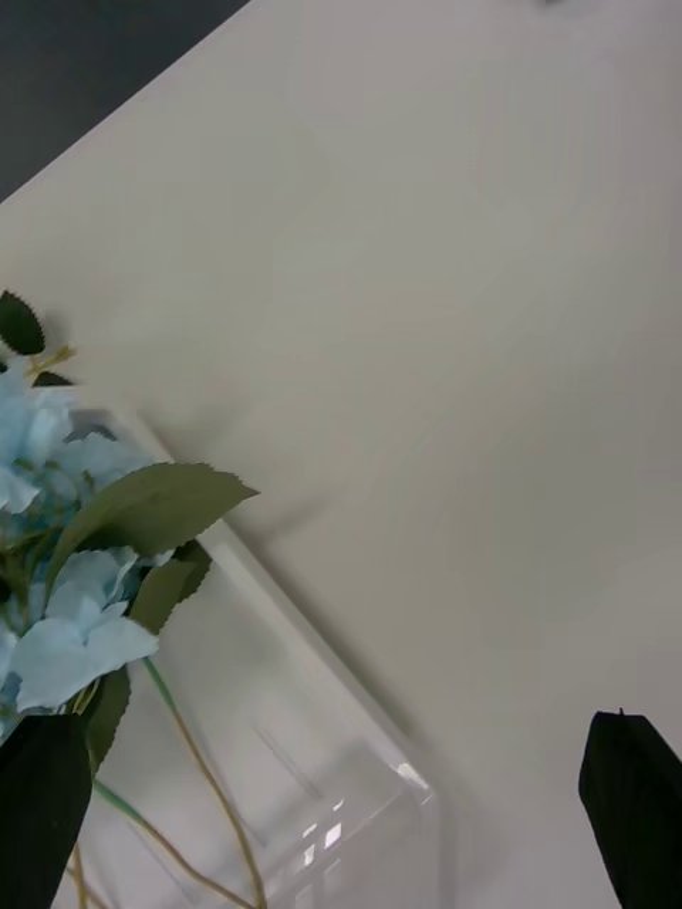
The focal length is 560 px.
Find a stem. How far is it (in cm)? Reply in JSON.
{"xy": [262, 901], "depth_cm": 37.4}
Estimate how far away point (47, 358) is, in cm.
39.4
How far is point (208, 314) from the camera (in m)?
0.397
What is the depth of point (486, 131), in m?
0.403
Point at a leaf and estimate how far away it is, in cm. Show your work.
Pixel: (20, 327)
Edge pixels: (22, 301), (22, 354)
Apparent span = 354 - 301 = 53 px
Physical span ≈ 3.5 cm
Distance from the camera = focal length × physical span / apparent span = 560 × 3.5 / 53 = 37.0 cm
